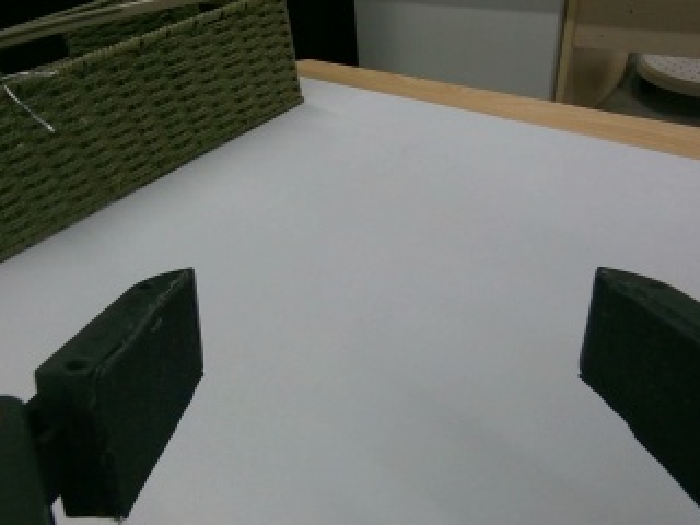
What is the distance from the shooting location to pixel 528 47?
138.3cm

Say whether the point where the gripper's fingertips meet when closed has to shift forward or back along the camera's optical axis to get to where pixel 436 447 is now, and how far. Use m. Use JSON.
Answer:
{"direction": "forward", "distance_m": 0.105}

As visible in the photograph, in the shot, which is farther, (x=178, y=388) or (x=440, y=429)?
(x=440, y=429)

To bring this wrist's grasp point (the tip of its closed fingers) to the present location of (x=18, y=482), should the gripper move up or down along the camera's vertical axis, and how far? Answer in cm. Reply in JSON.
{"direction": "down", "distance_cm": 1.7}

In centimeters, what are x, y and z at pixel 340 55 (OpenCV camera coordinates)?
(-3.1, -65.3, 149.7)

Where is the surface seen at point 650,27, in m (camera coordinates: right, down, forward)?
(0.760, -0.595, 1.193)

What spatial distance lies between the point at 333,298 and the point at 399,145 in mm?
200

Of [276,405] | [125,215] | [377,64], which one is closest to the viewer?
[276,405]

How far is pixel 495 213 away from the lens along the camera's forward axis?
13.51 inches

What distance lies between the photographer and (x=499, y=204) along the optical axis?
0.350 m

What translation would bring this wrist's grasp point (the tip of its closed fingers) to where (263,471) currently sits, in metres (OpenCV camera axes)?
(-0.049, 0.091, 0.108)

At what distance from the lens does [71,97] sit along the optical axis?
0.378 m

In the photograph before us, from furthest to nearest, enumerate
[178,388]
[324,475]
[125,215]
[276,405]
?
[125,215], [276,405], [324,475], [178,388]

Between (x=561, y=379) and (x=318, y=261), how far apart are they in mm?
169

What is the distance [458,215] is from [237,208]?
18.0 centimetres

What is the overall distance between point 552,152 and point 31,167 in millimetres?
423

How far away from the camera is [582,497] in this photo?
0.193 meters

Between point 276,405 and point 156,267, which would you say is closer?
point 276,405

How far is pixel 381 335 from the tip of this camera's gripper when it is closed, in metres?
0.164

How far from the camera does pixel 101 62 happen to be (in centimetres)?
38.5

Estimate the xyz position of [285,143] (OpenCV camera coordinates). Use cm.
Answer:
(-6.5, -12.0, 47.8)

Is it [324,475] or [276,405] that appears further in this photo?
[276,405]

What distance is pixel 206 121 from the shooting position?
472 millimetres

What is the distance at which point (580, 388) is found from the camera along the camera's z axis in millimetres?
229

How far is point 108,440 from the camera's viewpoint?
0.066 metres

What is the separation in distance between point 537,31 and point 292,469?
57.69 inches

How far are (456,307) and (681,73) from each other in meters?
1.747
